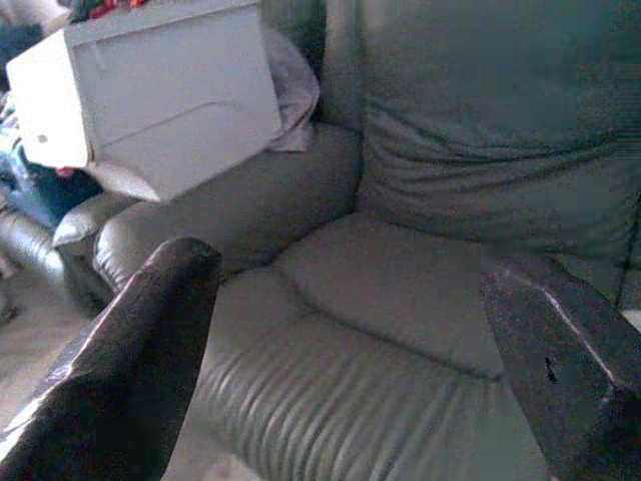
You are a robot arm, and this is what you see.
depth reading for the end seat cushion near (401, 291) (cm):
63.4
how much farther the spot at pixel (339, 150) is than the spot at pixel (542, 116) (cm):
25.9
the spot at pixel (109, 315) range from camera (cm):
6.5
distance from camera to the spot at pixel (140, 156) (cm):
66.9
the spot at pixel (502, 198) z distance from camera (cm):
68.2
the end seat cushion near (401, 291) to the spot at pixel (194, 321) straight line (cm):
57.3
the spot at pixel (549, 88) z distance from camera (cm):
60.3
